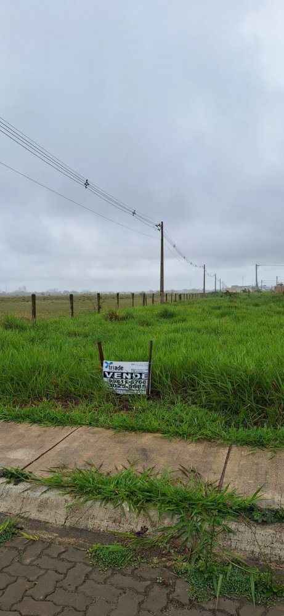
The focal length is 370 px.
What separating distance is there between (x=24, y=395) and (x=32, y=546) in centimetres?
258

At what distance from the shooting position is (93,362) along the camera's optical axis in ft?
16.5

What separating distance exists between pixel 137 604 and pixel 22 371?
11.7 ft

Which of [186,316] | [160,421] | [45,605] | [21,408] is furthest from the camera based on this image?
[186,316]

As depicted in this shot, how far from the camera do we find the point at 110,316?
11.6m

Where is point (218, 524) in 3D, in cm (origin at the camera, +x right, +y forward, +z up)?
(45, 222, -129)

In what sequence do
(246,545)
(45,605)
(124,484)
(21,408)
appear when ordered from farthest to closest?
1. (21,408)
2. (124,484)
3. (246,545)
4. (45,605)

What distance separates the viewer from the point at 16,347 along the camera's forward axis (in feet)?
20.4

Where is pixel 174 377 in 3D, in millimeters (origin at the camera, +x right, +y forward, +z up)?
(395, 4602, -855)

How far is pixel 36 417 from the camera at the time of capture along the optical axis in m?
4.03

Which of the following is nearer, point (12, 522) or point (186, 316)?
point (12, 522)

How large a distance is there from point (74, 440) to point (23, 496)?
860mm

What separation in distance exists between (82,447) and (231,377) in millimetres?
1826

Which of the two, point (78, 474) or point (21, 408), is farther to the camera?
point (21, 408)

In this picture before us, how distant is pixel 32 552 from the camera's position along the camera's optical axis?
7.17ft

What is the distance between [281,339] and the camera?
6359 millimetres

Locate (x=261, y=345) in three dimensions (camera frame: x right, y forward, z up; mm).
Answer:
(1856, 5793, -588)

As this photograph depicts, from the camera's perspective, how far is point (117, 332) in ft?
27.1

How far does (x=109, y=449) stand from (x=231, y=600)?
159 centimetres

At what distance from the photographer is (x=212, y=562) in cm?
202

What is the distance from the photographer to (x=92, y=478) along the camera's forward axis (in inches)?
105

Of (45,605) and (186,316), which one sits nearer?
(45,605)

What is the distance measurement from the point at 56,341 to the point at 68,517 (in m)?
4.78
